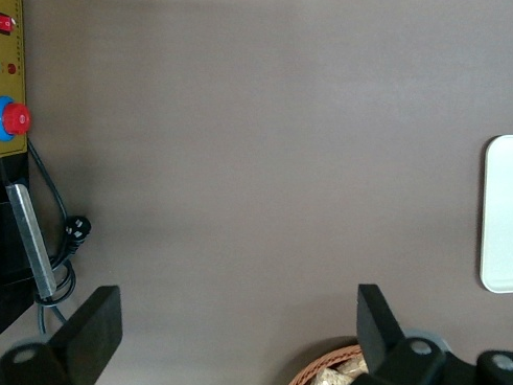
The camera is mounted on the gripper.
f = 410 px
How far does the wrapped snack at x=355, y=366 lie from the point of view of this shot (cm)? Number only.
60.9
